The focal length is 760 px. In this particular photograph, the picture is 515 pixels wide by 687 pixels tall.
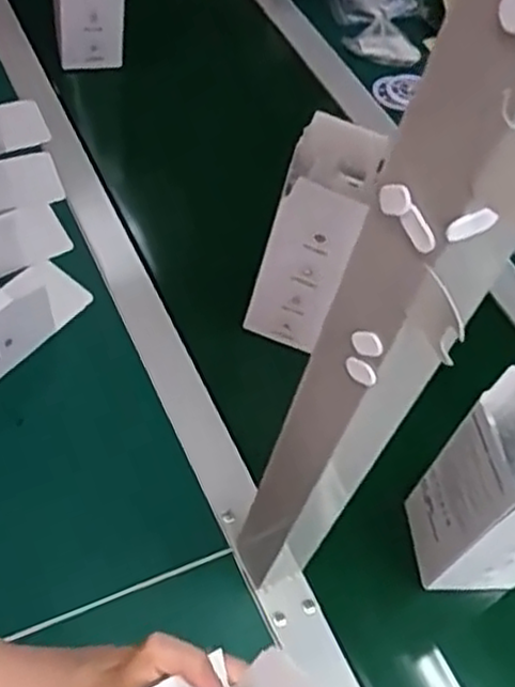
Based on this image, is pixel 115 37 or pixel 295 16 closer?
pixel 115 37

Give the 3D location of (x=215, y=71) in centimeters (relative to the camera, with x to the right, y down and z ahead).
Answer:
(-8.4, -53.2, 148.3)

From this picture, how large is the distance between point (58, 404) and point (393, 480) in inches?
11.28

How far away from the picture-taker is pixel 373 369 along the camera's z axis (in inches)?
12.43

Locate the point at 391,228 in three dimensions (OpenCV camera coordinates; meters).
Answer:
(0.046, -0.040, 0.271)

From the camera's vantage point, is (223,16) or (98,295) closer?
(98,295)

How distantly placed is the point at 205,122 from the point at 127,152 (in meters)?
0.18

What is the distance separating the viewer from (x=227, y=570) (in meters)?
0.57

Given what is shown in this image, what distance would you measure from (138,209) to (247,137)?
286mm

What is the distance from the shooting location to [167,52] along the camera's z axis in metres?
1.38

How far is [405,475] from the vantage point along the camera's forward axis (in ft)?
2.04

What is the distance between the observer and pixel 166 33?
1331 mm

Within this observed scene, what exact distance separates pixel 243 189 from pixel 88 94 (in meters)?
0.48

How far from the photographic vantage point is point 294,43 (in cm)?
107.2

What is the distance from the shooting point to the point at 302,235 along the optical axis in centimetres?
58.9

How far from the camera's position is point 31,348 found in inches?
25.06

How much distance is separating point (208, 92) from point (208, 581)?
1.17 meters

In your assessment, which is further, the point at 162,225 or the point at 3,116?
the point at 162,225

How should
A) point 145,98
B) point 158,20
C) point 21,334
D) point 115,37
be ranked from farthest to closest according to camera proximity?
point 145,98 > point 158,20 > point 115,37 > point 21,334

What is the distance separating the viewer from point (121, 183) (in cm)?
155.0

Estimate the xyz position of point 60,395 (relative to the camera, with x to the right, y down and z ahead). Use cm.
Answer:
(-17.1, 4.6, 64.1)

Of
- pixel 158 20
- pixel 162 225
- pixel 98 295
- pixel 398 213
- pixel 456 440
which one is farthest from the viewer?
pixel 162 225

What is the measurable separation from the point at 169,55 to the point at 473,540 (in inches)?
44.78
